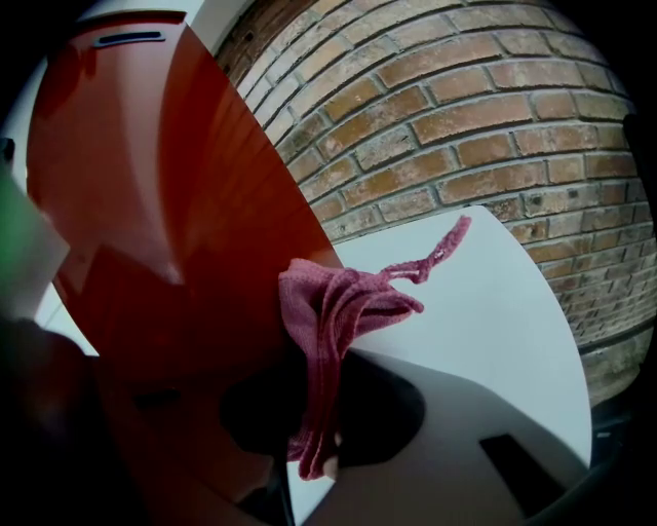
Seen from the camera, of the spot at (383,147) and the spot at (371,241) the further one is the spot at (371,241).
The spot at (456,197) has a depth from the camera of 0.233 meters.
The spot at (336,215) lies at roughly 0.384 meters from the camera.
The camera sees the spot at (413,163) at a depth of 0.237 meters.
